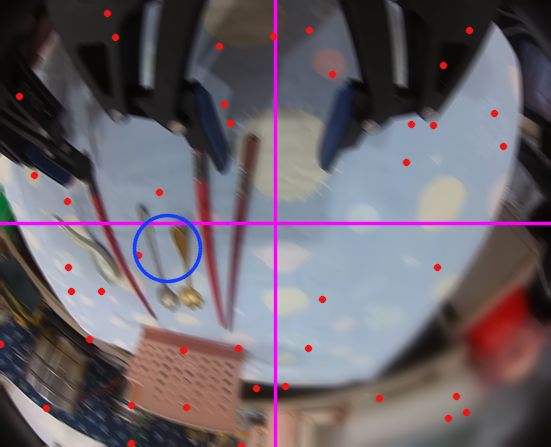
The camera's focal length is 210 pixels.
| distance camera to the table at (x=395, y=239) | 0.159 m |
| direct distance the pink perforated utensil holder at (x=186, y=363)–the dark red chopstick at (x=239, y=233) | 0.242 m |
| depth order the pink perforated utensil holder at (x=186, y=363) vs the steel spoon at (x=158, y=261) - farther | the pink perforated utensil holder |
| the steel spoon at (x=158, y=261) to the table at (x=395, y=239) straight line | 0.223 m |
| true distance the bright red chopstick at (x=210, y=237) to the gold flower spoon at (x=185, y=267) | 0.053 m |
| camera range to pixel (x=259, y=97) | 0.107 m |
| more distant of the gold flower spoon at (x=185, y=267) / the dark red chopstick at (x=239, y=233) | the gold flower spoon |
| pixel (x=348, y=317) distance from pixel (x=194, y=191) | 0.212 m |
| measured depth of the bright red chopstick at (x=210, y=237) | 0.165 m |
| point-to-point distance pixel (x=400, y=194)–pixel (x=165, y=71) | 0.157 m |
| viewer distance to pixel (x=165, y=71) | 0.046 m |
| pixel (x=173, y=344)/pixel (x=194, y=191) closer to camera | pixel (x=194, y=191) |
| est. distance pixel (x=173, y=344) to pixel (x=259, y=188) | 0.293 m |
